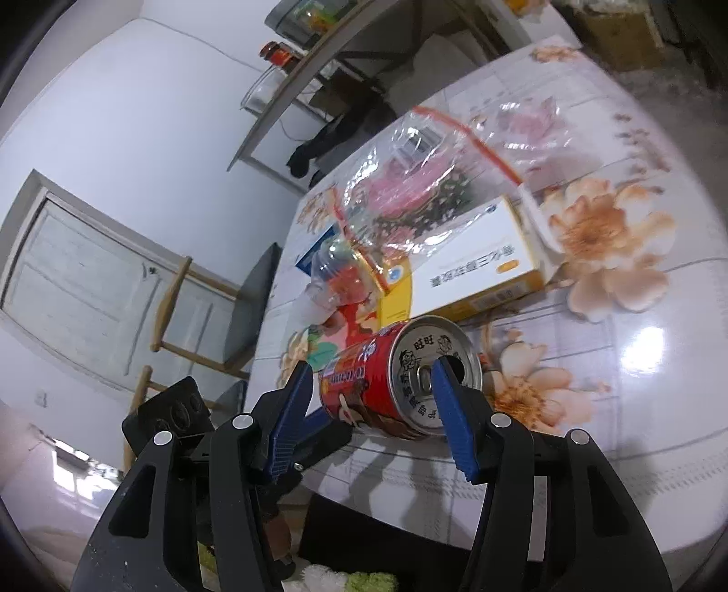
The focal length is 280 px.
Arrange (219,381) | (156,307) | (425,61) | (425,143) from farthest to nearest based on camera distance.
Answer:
(219,381) > (156,307) > (425,61) > (425,143)

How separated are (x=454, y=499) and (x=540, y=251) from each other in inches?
6.53

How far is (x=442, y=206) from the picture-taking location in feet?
0.649

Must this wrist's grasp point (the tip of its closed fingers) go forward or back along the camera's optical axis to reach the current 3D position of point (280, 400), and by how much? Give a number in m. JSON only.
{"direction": "back", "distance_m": 0.043}

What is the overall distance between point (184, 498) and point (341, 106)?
6.024 feet

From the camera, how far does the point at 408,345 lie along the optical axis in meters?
0.142

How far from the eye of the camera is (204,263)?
1367mm

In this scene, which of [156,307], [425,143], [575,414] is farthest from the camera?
[156,307]

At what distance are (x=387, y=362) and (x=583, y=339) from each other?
114 mm

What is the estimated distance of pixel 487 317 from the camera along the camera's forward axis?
183 mm

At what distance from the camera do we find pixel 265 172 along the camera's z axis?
1109 mm

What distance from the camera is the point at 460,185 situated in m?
0.189

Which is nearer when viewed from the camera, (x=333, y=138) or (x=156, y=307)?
(x=333, y=138)

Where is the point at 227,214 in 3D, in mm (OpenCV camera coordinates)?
(-861, -499, 1461)

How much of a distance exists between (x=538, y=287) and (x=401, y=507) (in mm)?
180

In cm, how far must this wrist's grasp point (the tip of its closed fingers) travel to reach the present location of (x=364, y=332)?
13.9

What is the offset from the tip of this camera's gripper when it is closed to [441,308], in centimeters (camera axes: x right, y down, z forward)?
(4.4, -3.0, 5.0)

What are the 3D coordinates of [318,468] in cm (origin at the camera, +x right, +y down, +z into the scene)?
(-5.3, 16.9, 24.0)

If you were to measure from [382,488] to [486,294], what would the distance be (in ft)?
0.532

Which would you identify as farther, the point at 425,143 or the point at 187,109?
the point at 187,109

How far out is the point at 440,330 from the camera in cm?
15.4

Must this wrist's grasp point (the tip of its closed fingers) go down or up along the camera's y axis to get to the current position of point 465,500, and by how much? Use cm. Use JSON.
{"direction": "down", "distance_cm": 8.8}

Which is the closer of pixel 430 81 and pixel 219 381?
pixel 430 81

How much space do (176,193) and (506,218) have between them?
1.712 m

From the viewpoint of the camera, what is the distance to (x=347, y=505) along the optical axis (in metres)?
0.195

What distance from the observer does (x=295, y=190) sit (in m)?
1.212

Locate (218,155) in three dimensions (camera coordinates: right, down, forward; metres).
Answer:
(-0.978, -0.906, 1.423)
